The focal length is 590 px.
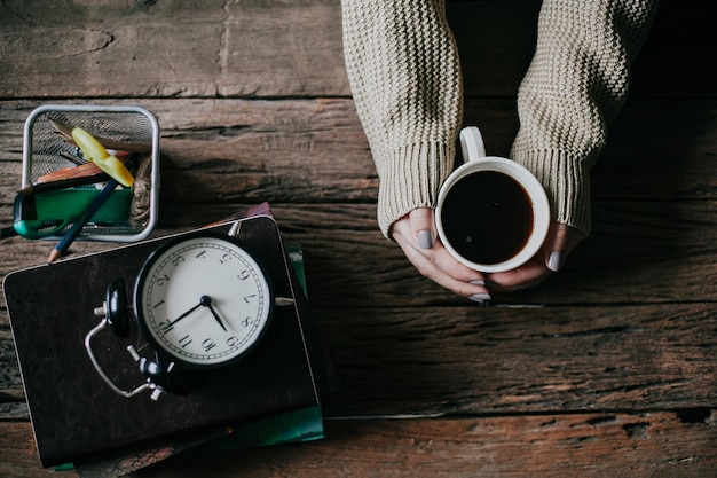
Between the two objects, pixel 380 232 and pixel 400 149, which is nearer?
pixel 400 149

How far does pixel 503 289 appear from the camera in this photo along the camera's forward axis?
2.29 ft

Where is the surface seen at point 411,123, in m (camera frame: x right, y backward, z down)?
(0.06, -0.69, -0.14)

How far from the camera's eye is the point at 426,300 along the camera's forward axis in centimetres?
83

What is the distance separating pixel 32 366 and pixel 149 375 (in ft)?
0.57

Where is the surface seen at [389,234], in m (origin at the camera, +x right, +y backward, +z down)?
(0.04, -0.73, -0.01)

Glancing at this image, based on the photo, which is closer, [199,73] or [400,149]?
[400,149]

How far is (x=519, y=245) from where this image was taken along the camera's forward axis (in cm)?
66

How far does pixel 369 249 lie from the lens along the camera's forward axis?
832 mm

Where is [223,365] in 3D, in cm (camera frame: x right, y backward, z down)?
(-14, -63, 13)

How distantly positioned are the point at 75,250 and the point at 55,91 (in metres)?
0.23

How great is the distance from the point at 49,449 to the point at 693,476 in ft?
2.76

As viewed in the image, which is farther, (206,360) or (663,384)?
(663,384)

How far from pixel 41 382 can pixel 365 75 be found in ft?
1.72

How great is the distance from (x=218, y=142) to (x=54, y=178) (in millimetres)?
221

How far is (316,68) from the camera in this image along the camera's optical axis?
85cm

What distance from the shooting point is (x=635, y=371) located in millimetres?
829

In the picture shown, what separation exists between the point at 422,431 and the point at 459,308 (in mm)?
177

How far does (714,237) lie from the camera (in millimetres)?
843

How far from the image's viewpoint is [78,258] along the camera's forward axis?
2.25ft

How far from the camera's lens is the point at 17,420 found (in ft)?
2.67
